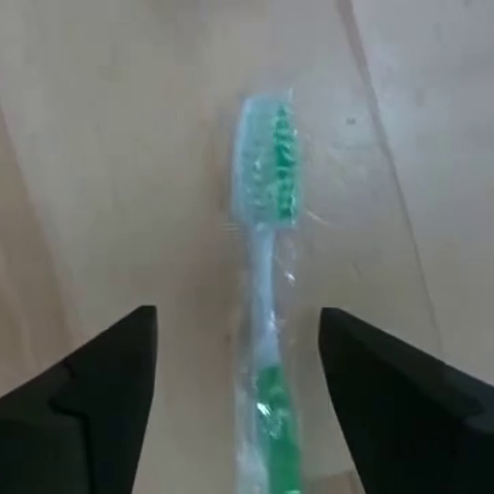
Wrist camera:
Prompt: How far do the arm's fingertips sit from the green toothbrush seen at 268,275, in inches? Return JSON.
Response: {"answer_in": 0.6}

